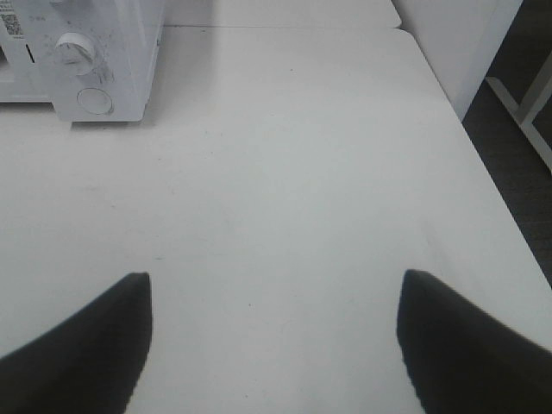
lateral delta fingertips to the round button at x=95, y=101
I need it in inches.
Left: 7.5 inches.
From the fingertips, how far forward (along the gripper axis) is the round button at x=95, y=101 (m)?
0.382 metres.
